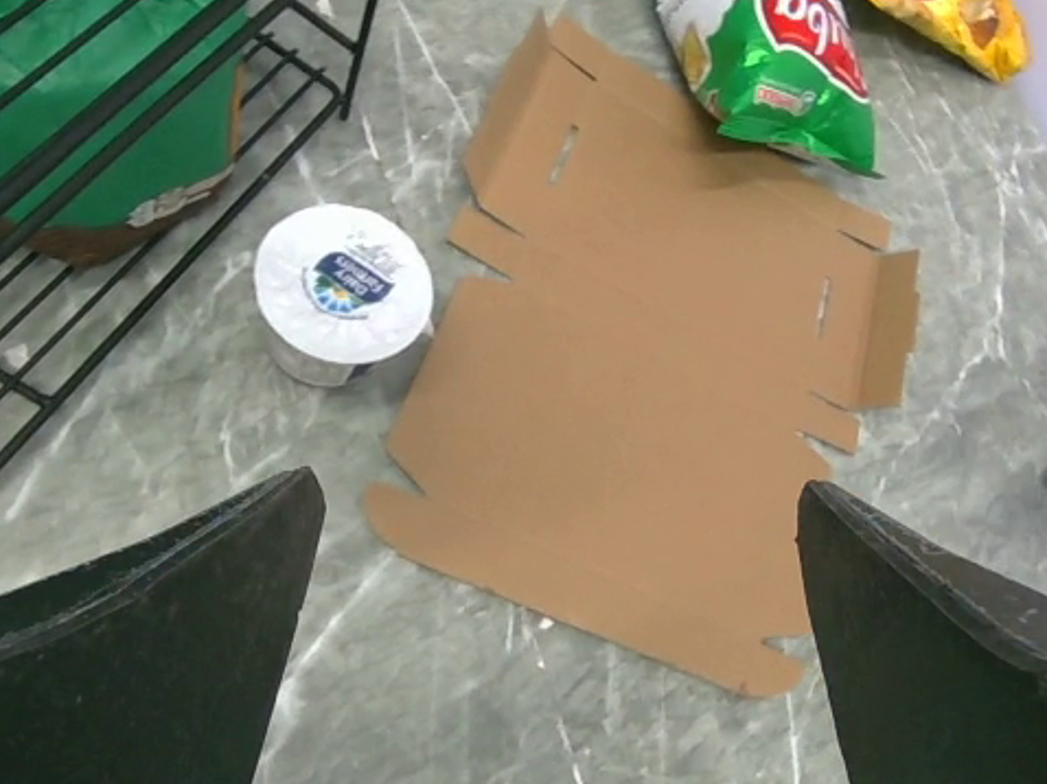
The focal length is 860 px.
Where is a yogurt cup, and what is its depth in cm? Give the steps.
Location: (344, 294)
Edge pixels: (267, 330), (414, 243)
Size in the image = sqrt((414 - 267)^2 + (330 - 243)^2) = 171 px
Physical size: about 7.4 cm
Depth = focal length * physical size / size in the image = 860 * 7.4 / 171 = 37.2 cm
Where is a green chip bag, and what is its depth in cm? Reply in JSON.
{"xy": [750, 5], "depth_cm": 49.0}
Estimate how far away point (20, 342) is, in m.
0.357
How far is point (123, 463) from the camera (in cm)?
35.8
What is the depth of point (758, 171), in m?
0.580
